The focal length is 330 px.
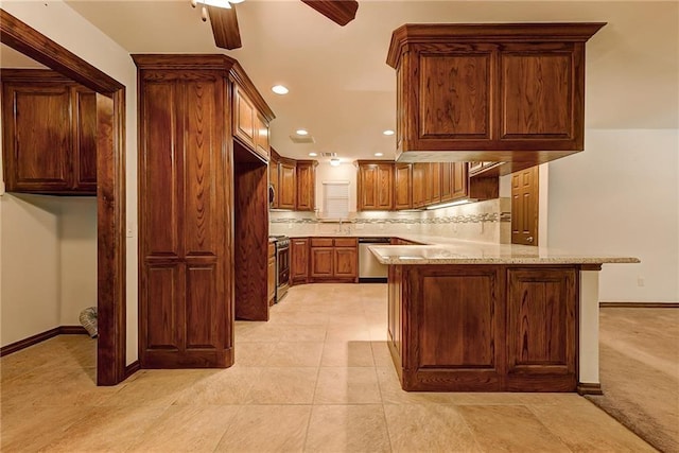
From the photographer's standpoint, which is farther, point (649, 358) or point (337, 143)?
point (337, 143)

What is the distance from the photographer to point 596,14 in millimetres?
1978

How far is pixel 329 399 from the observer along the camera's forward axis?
2.11 meters

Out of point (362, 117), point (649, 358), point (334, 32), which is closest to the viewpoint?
point (334, 32)

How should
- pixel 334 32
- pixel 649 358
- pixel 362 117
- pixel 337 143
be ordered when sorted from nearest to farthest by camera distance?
pixel 334 32 < pixel 649 358 < pixel 362 117 < pixel 337 143

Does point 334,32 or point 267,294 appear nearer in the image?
point 334,32

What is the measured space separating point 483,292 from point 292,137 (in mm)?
3439

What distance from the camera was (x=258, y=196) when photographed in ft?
12.4

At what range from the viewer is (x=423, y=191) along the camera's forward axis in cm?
552

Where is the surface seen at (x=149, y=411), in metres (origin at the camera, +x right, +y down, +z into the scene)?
(-1.15, 1.12, 1.98)

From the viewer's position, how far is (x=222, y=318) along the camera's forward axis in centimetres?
259

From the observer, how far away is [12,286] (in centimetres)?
289

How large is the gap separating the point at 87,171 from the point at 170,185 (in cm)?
95

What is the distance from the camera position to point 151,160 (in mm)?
2566

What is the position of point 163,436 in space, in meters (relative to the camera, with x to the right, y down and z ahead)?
(-0.94, 1.12, 1.75)

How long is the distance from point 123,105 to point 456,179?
3481mm

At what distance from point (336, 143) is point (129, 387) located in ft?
13.0

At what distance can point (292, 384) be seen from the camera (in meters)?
2.30

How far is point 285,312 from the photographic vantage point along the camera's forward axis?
4172 millimetres

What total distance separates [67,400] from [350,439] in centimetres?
184

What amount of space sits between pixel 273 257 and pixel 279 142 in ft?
5.93

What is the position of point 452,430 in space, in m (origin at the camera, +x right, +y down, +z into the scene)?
(0.62, 1.12, 1.80)

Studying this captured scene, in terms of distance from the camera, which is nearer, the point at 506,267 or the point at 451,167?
the point at 506,267
